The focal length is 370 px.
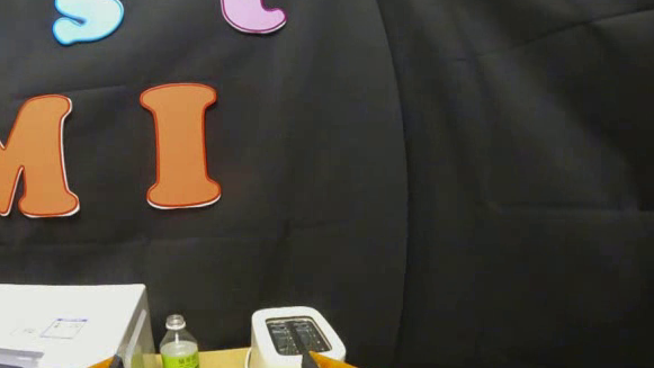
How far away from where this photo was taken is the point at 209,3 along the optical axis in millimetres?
743

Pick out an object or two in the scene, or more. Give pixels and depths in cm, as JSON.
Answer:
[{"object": "microwave", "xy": [14, 339], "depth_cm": 25.0}, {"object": "bottle", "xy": [182, 364], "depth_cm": 44.5}]

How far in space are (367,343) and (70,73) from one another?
1.073 meters

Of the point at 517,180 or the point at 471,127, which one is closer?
the point at 517,180

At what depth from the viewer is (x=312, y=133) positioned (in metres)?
0.827

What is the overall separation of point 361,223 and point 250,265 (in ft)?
0.951

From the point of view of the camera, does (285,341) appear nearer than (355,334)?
Yes

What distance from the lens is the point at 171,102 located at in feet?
2.335

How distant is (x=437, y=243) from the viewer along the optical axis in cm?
85.0

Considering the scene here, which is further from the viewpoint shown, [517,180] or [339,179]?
[339,179]

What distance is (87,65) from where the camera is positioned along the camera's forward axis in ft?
2.085

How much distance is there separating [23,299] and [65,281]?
29.8cm

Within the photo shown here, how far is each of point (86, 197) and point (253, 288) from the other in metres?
0.448

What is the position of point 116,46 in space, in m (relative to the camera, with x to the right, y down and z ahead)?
(-0.448, -0.369, 0.660)

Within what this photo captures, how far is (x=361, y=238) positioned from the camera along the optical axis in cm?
87.4

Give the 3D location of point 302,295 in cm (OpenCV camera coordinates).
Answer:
(-4.8, 29.9, 82.4)

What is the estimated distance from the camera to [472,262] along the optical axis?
0.763 meters

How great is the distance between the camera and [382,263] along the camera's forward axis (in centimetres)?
89.6
